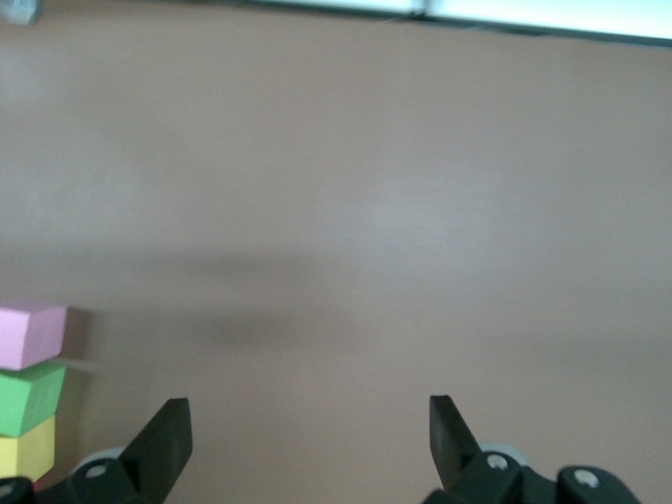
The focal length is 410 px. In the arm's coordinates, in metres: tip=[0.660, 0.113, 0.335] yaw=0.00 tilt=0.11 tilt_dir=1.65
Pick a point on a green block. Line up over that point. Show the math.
Green block: at (32, 389)
Going straight down, the gripper lands at: (329, 299)
Offset right in the image ~ -0.321 m
Offset up in the image ~ -0.086 m
Image right, in the arm's axes = (cos(yaw), sin(yaw)) = (cos(0.00), sin(0.00)) = (1.000, 0.000)
Image up, in the arm's axes = (-sin(yaw), cos(yaw)) = (0.000, 1.000)
Move = offset right * image right + offset up * image up = -0.321 * (1.000, 0.000) + (-0.086) * (0.000, 1.000) = (-0.321, -0.086) m
New position = tip + move = (0.660, 0.113) + (-0.321, -0.086) = (0.339, 0.027) m
Length of the move = sqrt((-0.321)**2 + (-0.086)**2) = 0.332 m
Lined up already (within 0.02 m)? 0.332 >= 0.02, so no
